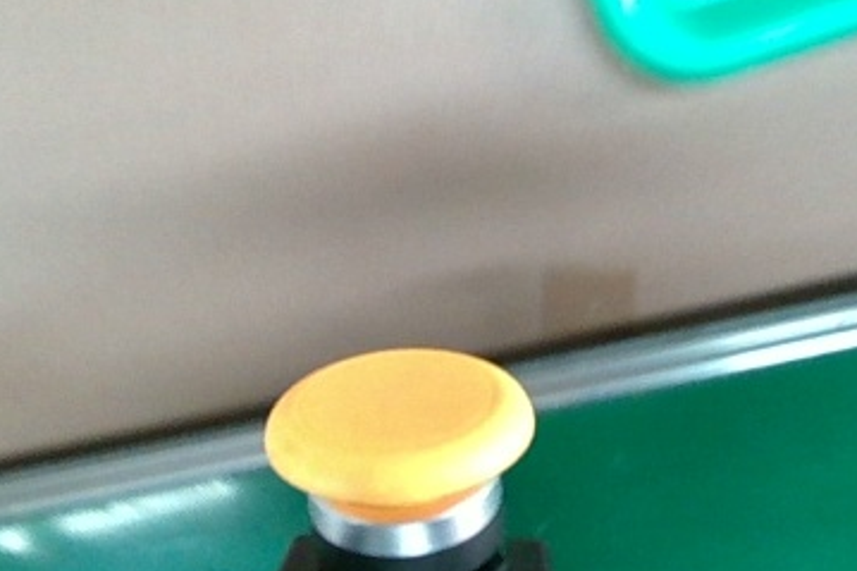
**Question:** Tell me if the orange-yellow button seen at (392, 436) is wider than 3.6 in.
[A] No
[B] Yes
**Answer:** A

